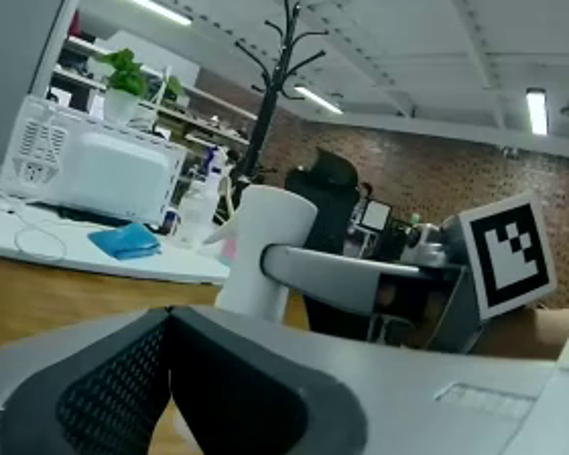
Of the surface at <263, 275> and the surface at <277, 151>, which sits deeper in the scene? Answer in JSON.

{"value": "surface at <277, 151>"}

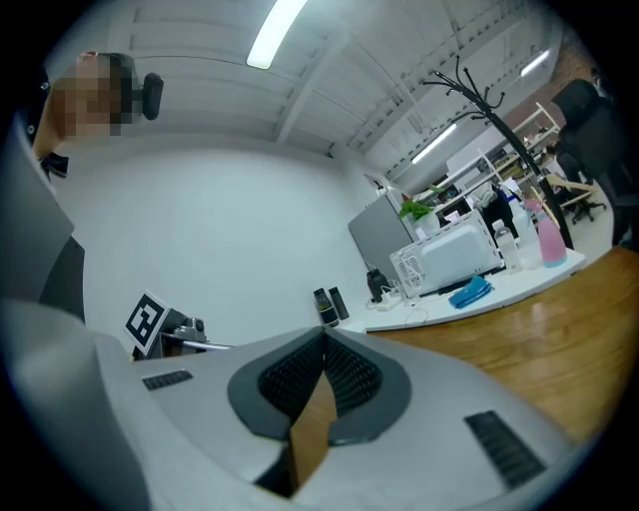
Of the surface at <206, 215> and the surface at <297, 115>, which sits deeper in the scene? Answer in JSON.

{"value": "surface at <297, 115>"}

